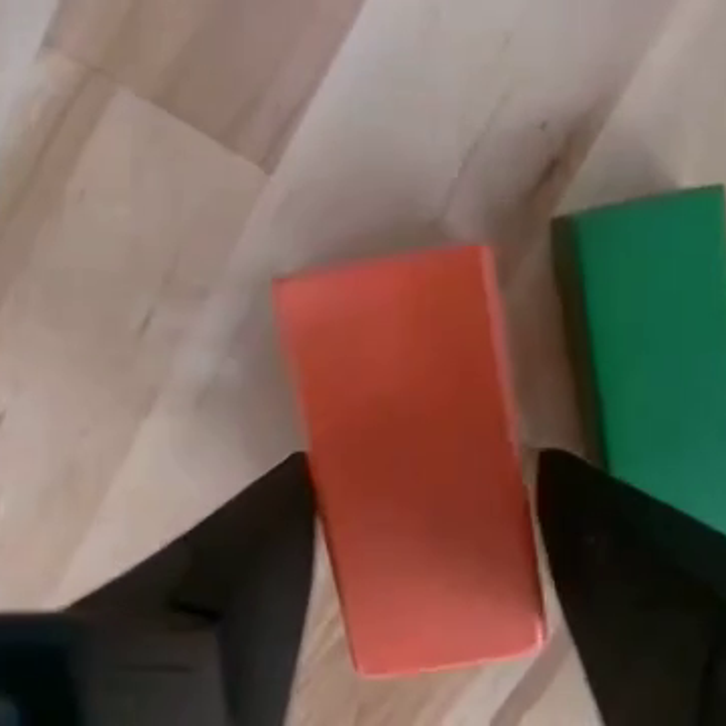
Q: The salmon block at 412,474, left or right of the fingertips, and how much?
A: Left by 0.5cm
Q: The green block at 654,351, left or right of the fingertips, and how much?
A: Right by 3.4cm
